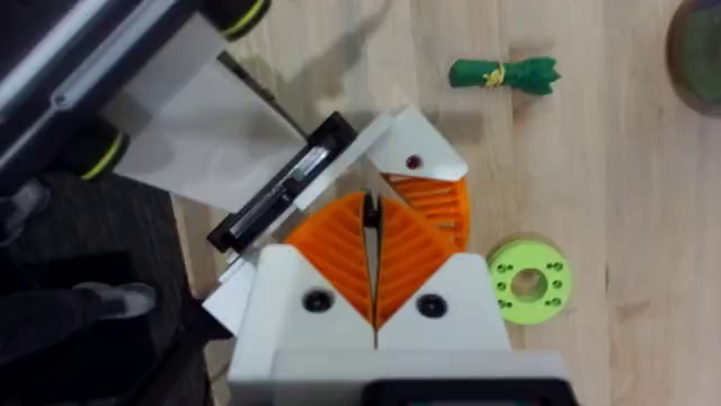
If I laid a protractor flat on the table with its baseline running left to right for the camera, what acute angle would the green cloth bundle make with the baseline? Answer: 1 degree.
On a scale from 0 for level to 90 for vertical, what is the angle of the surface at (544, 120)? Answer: 0 degrees.
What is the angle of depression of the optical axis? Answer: 79 degrees.
